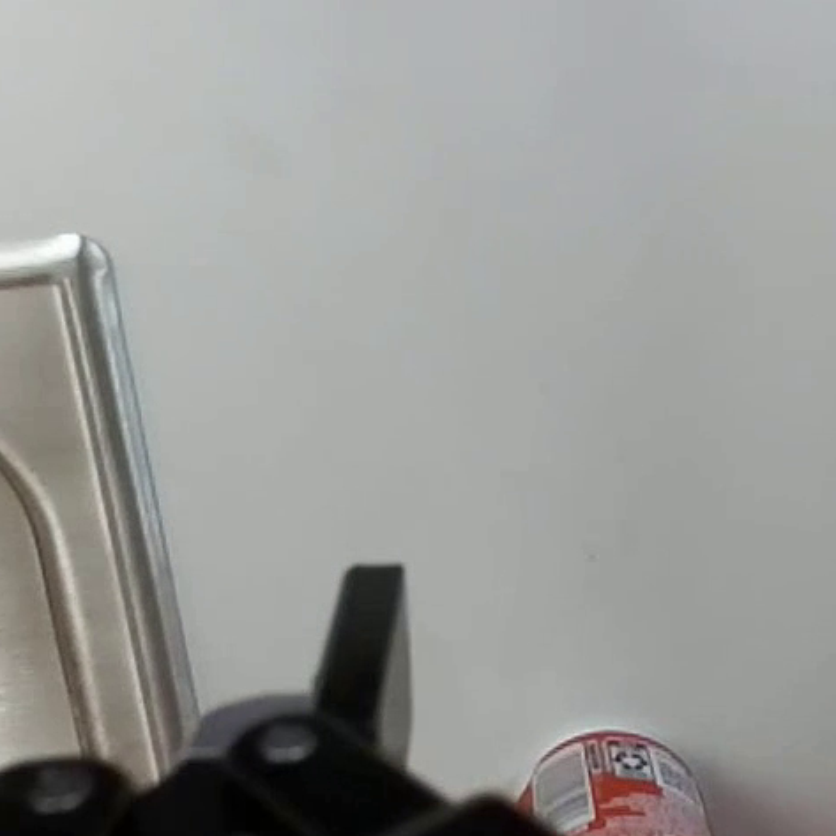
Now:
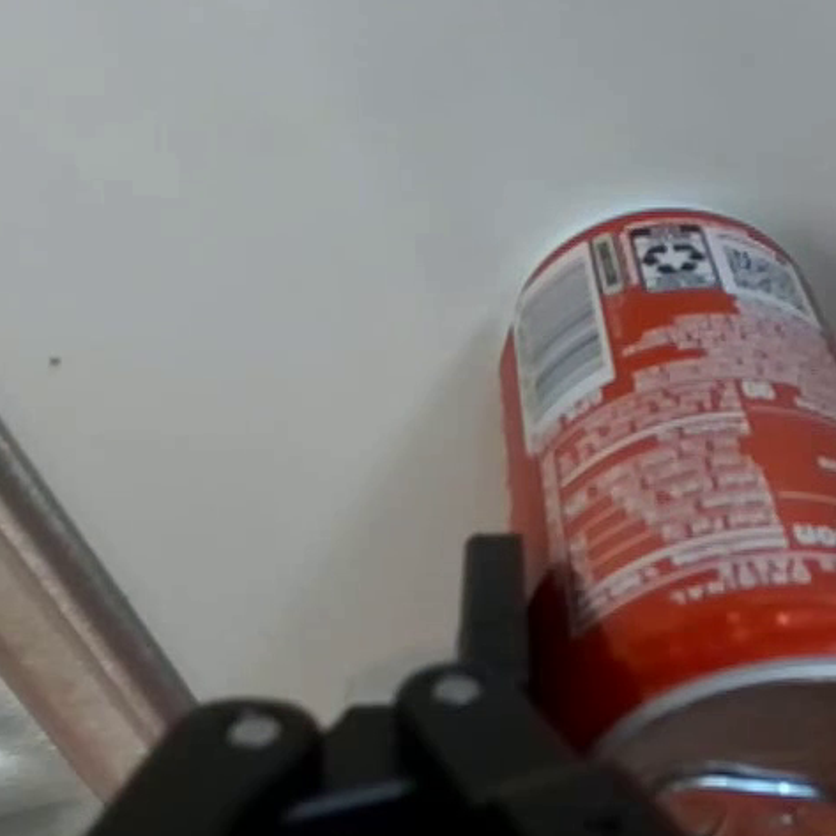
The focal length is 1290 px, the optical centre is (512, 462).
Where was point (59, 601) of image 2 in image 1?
out of view
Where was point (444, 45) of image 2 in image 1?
[538, 619]
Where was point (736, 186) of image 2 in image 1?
[667, 725]
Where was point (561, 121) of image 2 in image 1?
[592, 670]
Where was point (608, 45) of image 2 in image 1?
[625, 636]
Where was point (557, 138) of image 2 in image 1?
[588, 679]
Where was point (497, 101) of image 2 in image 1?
[559, 653]
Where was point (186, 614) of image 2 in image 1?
out of view
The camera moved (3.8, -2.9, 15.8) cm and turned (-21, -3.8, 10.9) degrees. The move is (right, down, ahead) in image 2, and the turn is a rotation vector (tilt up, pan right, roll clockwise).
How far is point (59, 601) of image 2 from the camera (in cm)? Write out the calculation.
Match in image 1: out of view, so can't triangulate
Estimated depth ~ 26.7 cm
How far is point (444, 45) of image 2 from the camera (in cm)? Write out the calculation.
Match in image 1: (538, 619)
Lens distortion: small
Without the rotation = (538, 619) rotated by (21, 3.8, -10.9) degrees = (610, 125)
Disparity in x = 610 - 444 = 166 px
Pixels from centre = 610 - 512 = 98 px
Depth = (focal length * move right - pixels from centre * move ahead) / disparity = (1290 * 3.8 - 98 * 15.8) / 166 = (4902 - 1548.4) / 166 = 3353.6 / 166 = 20.2 cm
